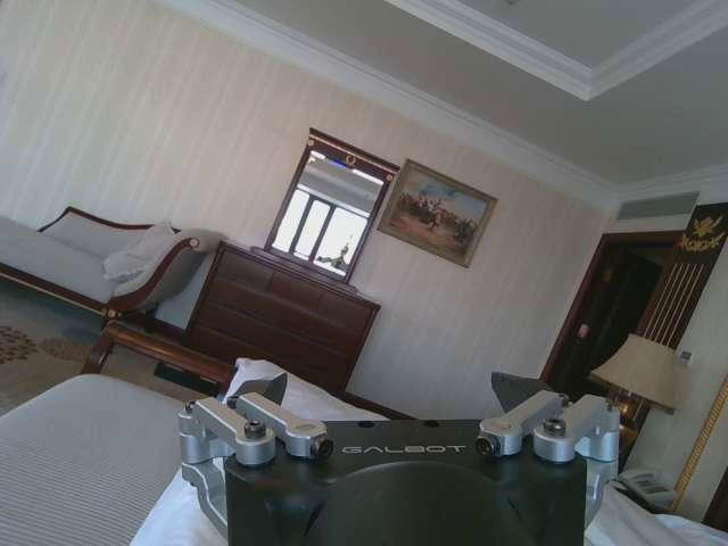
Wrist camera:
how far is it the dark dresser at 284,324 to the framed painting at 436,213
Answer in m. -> 1.462
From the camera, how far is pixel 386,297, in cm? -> 354.6
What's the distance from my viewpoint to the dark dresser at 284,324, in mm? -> 3017
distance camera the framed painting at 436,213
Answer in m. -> 3.528
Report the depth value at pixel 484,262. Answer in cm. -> 360.3
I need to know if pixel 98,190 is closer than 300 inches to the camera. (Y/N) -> Y
